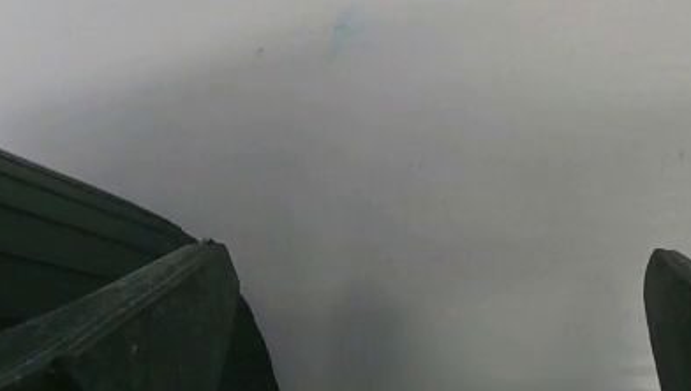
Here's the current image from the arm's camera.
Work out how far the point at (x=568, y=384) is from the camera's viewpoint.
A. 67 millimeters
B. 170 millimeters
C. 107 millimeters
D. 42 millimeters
B

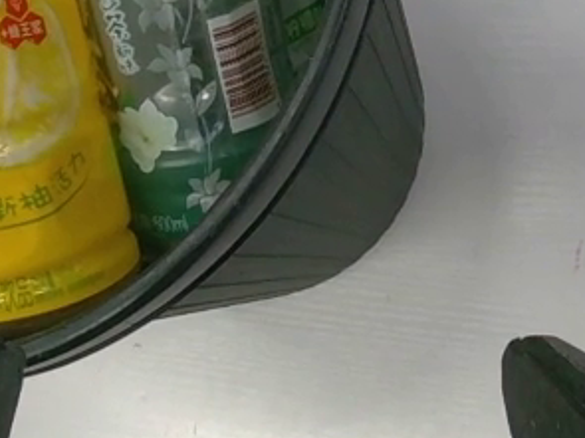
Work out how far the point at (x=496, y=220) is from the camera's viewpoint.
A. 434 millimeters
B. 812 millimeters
A

